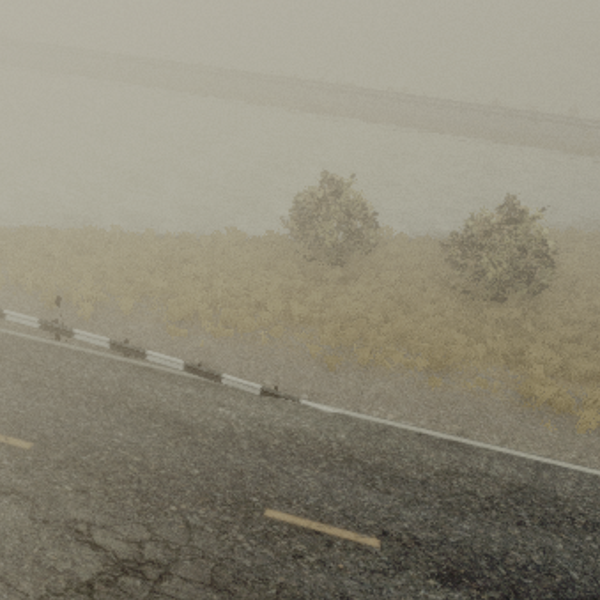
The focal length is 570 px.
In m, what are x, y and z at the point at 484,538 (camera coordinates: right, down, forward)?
(3.51, 4.58, 10.36)

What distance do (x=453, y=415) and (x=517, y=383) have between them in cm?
254

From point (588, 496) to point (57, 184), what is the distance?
78.6 ft

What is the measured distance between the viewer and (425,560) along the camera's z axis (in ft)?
32.1

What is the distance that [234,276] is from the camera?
1912cm

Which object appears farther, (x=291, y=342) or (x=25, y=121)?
(x=25, y=121)

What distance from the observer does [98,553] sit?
9246 millimetres

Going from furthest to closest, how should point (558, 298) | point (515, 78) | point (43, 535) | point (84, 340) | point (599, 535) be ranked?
point (515, 78) → point (558, 298) → point (84, 340) → point (599, 535) → point (43, 535)

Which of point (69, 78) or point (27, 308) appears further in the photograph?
point (69, 78)

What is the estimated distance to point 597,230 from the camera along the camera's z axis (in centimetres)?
2405

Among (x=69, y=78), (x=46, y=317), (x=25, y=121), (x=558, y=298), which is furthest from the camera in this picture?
(x=69, y=78)

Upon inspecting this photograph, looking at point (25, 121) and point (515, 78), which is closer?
point (25, 121)

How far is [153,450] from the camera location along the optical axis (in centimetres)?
1152

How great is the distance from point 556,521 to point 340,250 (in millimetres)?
10851

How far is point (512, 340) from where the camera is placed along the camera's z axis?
16736 millimetres

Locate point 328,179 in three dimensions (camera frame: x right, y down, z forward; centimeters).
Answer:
(83, -359, 1896)

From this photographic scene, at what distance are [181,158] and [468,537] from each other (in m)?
24.9

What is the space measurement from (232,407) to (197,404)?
841 millimetres

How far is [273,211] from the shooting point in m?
25.2
